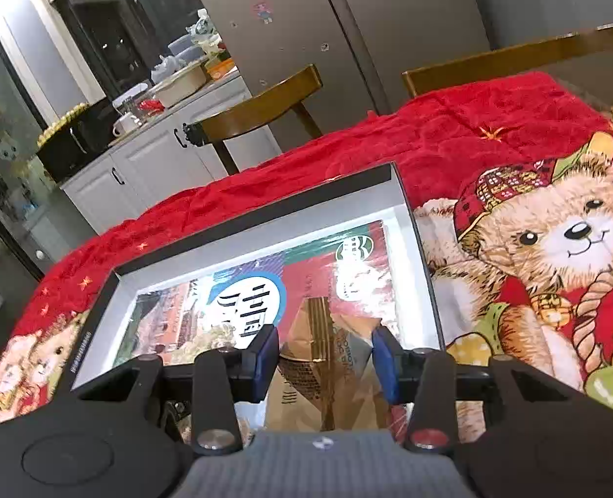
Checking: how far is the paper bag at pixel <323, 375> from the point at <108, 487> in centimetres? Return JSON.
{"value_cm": 9.2}
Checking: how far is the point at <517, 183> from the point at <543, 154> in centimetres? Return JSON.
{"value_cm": 5.0}
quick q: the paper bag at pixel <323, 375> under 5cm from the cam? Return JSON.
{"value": false}
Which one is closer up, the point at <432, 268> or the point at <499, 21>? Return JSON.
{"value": "point at <432, 268>"}
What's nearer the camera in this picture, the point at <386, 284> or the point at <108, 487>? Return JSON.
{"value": "point at <108, 487>"}
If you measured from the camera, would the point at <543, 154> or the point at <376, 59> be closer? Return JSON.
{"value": "point at <543, 154>"}
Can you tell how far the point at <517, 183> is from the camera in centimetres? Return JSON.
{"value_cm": 24.8}
